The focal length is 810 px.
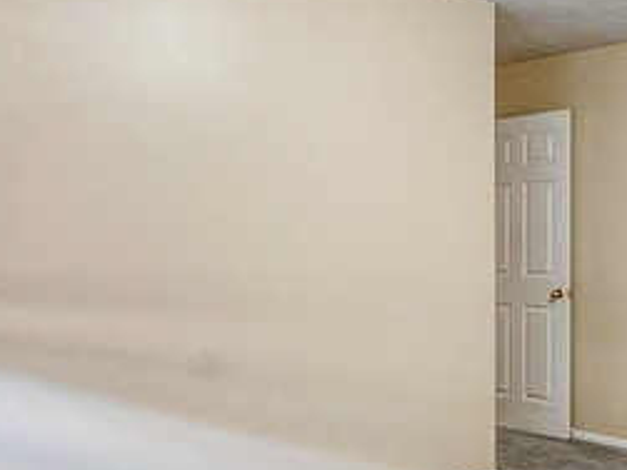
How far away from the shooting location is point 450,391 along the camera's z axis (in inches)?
147

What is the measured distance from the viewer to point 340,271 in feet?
11.2

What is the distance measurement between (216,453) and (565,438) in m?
2.46

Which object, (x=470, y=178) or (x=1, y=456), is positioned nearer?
(x=1, y=456)

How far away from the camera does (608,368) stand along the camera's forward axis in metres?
4.50

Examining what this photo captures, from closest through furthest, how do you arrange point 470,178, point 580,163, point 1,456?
1. point 1,456
2. point 470,178
3. point 580,163

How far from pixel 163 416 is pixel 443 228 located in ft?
4.87

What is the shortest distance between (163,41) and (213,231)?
2.20 feet

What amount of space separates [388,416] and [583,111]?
228cm

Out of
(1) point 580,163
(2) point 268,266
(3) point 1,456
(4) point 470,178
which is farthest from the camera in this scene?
(1) point 580,163

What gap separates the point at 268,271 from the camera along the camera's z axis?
3212mm

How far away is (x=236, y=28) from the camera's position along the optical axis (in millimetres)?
3151

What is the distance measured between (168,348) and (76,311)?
1.09ft

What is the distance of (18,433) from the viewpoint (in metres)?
2.70

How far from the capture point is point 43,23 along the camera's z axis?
2783 millimetres

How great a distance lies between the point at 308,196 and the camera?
131 inches

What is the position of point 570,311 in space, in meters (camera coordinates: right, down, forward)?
(1.54, 0.46, 4.70)

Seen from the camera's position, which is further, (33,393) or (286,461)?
(286,461)

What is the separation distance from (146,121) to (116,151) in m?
0.15

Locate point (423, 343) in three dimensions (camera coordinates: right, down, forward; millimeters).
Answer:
(499, 491, 3654)

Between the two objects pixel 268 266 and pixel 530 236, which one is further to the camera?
pixel 530 236

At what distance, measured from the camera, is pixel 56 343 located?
2766 mm

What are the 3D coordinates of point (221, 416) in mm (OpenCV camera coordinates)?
(-311, 655, 3083)
